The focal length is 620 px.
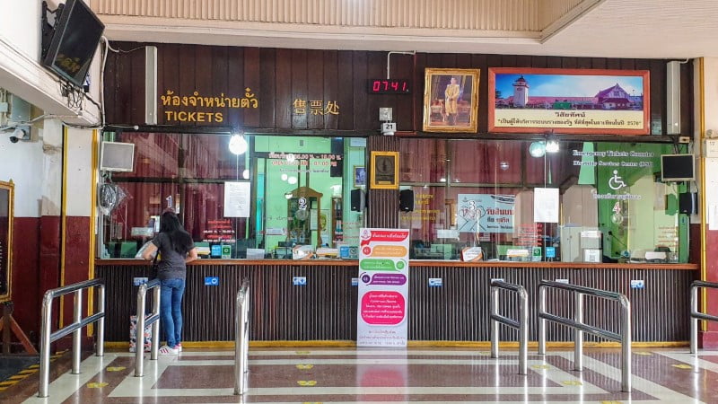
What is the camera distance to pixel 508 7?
706 cm

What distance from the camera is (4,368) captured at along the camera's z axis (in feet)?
21.1

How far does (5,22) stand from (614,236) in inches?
270

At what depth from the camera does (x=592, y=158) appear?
777 cm

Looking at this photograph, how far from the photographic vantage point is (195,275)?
286 inches

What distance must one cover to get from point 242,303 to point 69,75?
2.66 metres

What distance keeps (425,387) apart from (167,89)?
14.7ft

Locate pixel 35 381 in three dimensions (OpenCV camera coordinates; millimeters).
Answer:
(-2980, 1649, 5711)

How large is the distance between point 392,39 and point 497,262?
9.65 feet

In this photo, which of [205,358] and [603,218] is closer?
[205,358]

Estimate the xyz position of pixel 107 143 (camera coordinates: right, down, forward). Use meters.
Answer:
(-2.88, -0.67, 7.09)

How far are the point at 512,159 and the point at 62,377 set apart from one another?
5.55 m

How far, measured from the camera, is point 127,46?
7246 mm

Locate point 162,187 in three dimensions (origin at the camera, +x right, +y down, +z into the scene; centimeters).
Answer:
(-236, -18, 746)

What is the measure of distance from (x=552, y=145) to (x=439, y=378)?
3.40 meters

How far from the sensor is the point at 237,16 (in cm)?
685

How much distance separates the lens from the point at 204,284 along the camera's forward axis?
7285mm

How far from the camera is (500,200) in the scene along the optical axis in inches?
311

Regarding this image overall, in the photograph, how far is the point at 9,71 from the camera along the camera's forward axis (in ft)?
15.2
